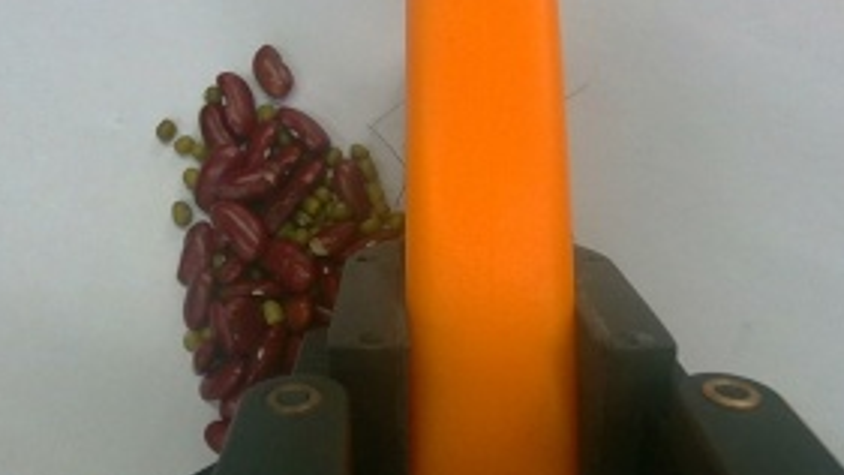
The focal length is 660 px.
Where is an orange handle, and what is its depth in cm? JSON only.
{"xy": [491, 217], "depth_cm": 8.0}
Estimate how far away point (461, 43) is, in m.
0.08
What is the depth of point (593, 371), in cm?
7.7
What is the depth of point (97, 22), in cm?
16.3
